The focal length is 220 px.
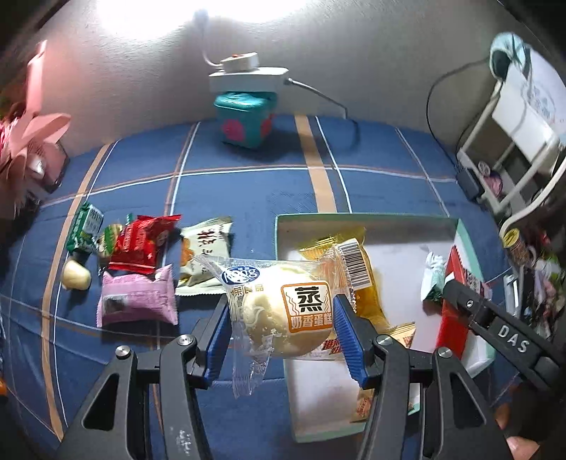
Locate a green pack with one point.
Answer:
[85, 230]

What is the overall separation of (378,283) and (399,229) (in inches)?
3.44

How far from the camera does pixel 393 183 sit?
315 mm

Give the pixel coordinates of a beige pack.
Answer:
(205, 255)

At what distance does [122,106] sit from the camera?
11.01 inches

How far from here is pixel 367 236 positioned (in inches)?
10.29

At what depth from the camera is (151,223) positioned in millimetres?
207

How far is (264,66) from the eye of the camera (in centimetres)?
28.6

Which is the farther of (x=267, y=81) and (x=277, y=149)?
(x=277, y=149)

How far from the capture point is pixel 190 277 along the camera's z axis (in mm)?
212

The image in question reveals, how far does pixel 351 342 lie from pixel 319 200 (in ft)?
0.741

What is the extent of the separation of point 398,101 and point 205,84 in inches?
15.72

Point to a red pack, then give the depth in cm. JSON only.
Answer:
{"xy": [142, 244], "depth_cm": 19.1}

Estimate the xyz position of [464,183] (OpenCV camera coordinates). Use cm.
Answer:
(39.5, -12.9, 33.2)

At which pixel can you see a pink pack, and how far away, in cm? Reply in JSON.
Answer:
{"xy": [138, 297], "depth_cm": 17.6}

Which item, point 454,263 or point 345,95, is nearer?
point 454,263

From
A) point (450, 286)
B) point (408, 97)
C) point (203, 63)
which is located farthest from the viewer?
point (408, 97)

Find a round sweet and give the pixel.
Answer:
[76,274]

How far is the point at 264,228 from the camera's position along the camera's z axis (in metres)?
0.258

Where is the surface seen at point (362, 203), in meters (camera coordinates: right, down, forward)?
(0.113, -0.055, 0.286)

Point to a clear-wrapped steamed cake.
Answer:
[283, 315]

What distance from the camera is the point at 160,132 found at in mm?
346
